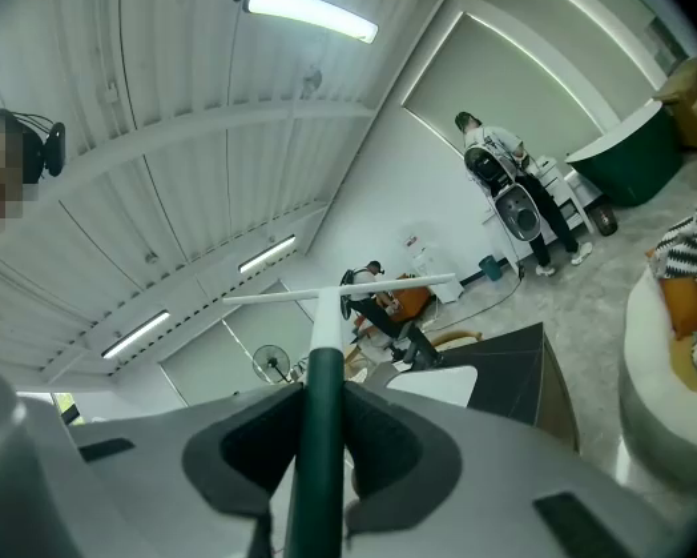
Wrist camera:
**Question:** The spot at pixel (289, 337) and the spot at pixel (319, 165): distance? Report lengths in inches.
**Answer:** 142 inches.

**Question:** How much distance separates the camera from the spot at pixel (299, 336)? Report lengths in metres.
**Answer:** 4.50 metres.

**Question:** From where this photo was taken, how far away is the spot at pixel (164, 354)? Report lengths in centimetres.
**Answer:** 291 centimetres.

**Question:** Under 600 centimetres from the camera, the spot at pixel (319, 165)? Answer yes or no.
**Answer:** Yes.

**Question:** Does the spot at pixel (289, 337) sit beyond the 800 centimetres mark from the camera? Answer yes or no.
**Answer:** No.

